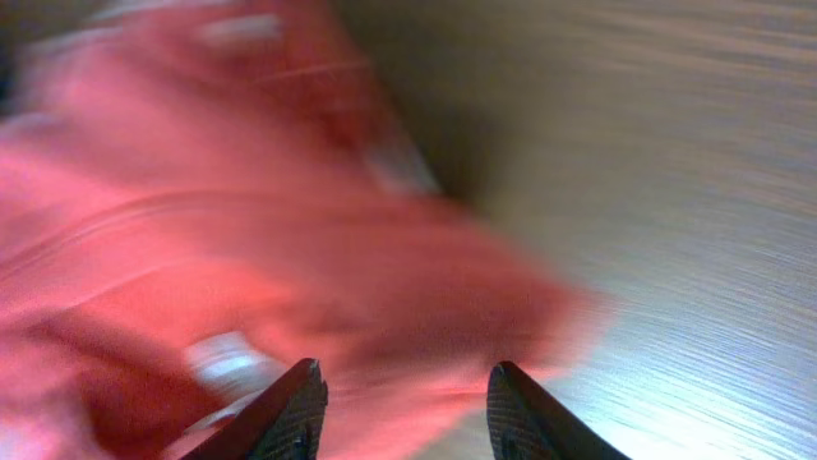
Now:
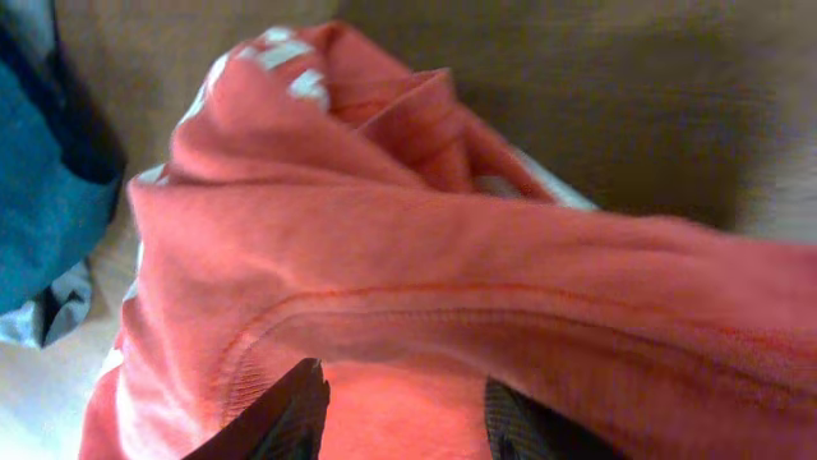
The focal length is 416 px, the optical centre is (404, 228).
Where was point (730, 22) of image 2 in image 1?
[468, 64]
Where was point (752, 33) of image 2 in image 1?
[479, 74]
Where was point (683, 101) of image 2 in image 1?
[443, 110]
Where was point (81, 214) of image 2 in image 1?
out of view
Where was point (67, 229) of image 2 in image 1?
out of view
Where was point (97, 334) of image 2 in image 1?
out of view
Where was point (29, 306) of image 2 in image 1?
out of view
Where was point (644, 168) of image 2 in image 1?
[420, 151]
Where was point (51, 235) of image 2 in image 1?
out of view
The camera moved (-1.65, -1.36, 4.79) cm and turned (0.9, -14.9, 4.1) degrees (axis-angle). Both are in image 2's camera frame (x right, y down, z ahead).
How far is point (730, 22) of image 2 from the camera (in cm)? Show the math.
Match in image 1: (468, 64)
Lens distortion: small
Without the rotation = (468, 64) rotated by (-0.9, 14.9, -4.1) degrees = (572, 51)
Shift in x = 572 − 730 = -158 px
Pixels from centre = 572 − 404 = 168 px
Depth = (focal length × move right − pixels from centre × move ahead) / shift = (416 × (-1.65) − 168 × 4.79) / (-158) = (-686.4 − 804.72) / (-158) = -1491.12 / (-158) = 9.4 cm
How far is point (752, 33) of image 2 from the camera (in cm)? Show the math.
Match in image 1: (479, 74)
Lens distortion: small
Without the rotation = (479, 74) rotated by (-0.9, 14.9, -4.1) degrees = (586, 60)
Shift in x = 586 − 752 = -166 px
Pixels from centre = 586 − 404 = 182 px
Depth = (focal length × move right − pixels from centre × move ahead) / shift = (416 × (-1.65) − 182 × 4.79) / (-166) = (-686.4 − 871.78) / (-166) = -1558.18 / (-166) = 9.4 cm
